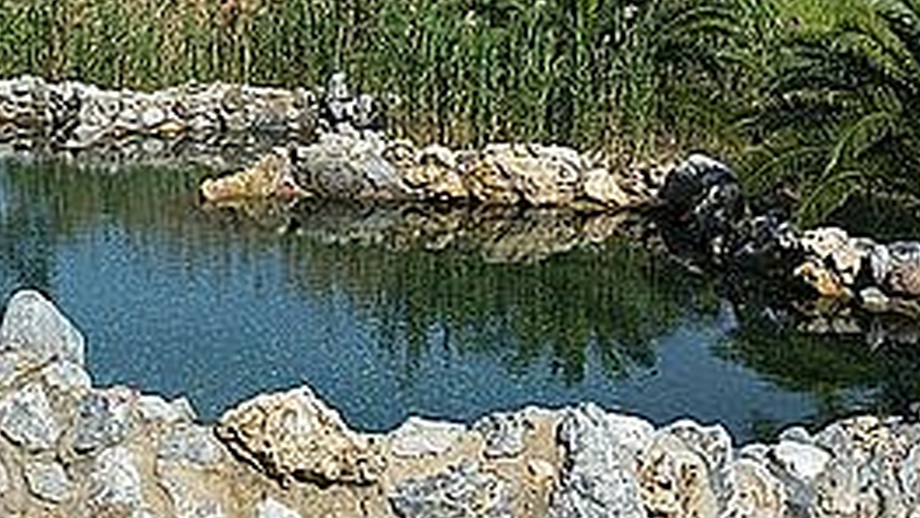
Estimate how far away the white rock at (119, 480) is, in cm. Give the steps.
Edge pixels: (123, 445), (123, 508)
Physical size ~ 14.0 cm
Size in the image = 508 - 445 = 63 px
Focal length ~ 1750 px
Depth = focal length * physical size / size in the image = 1750 * 14.0 / 63 = 388.9 cm
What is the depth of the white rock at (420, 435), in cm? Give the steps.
Edge pixels: (384, 437), (464, 437)
Physical size ~ 18.5 cm
Size in the image = 464 - 384 = 80 px
Depth = focal length * physical size / size in the image = 1750 * 18.5 / 80 = 404.7 cm
